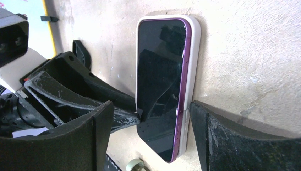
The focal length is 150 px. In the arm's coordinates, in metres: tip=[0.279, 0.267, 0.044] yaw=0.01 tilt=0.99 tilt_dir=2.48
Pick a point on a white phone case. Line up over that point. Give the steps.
White phone case: at (193, 71)
Where the gripper would land: (161, 99)
Error right in the picture: about 0.027 m
Error up in the picture: about 0.034 m
Picture right, in the arm's axes = (cos(yaw), sin(yaw)) = (cos(0.01), sin(0.01)) = (1.000, 0.010)
Picture up, in the arm's axes = (-sin(yaw), cos(yaw)) = (-0.010, 1.000)
Move = error right * picture right + error up * picture up = 0.027 * (1.000, 0.010) + 0.034 * (-0.010, 1.000) = (0.027, 0.034) m
Target = tip + move = (0.279, 0.267) + (0.027, 0.034) = (0.306, 0.301) m
Distance to move = sqrt(0.027^2 + 0.034^2) = 0.043 m
Lined up to begin with (within 0.02 m)? 0.043 >= 0.02, so no
